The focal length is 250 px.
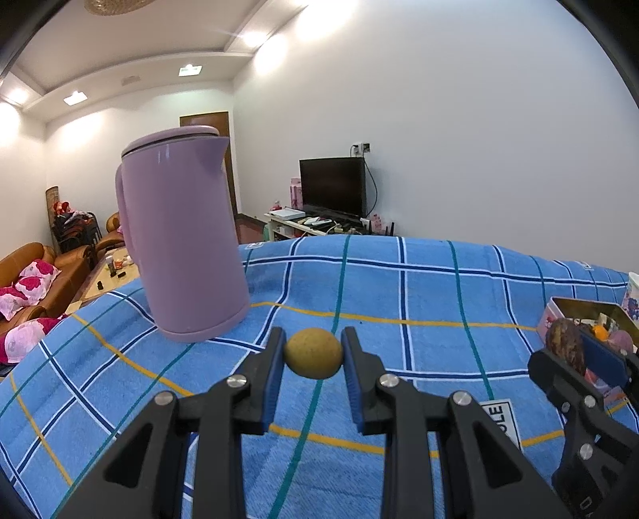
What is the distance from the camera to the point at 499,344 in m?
0.205

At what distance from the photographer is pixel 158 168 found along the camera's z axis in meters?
0.180

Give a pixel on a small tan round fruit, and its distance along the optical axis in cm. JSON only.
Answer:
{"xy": [314, 353], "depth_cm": 10.1}

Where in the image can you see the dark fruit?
(565, 345)

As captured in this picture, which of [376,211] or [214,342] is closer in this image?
[214,342]

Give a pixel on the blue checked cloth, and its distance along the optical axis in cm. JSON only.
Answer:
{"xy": [419, 288], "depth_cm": 29.1}

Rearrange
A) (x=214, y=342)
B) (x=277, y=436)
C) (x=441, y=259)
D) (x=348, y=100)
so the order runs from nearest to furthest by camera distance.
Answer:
(x=277, y=436)
(x=214, y=342)
(x=441, y=259)
(x=348, y=100)

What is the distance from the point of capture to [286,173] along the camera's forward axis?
8.629ft

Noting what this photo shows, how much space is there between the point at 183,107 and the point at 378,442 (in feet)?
15.583

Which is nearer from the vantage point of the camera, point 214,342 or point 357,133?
point 214,342

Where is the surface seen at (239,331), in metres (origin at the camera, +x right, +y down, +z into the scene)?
(-0.083, 0.067, 0.266)

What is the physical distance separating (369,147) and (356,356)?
6.000ft

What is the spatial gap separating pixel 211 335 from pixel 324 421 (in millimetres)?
164

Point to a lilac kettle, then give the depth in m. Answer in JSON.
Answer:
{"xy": [184, 240], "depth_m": 0.216}

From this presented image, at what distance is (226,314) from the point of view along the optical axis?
0.267 m

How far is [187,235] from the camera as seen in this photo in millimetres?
217

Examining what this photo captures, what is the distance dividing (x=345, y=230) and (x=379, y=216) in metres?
0.301

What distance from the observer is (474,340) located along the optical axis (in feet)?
0.724

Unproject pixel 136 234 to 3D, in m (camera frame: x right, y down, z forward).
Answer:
(-0.185, -0.040, 0.207)

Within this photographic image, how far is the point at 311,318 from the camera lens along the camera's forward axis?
0.925ft

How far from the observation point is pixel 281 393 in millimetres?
185
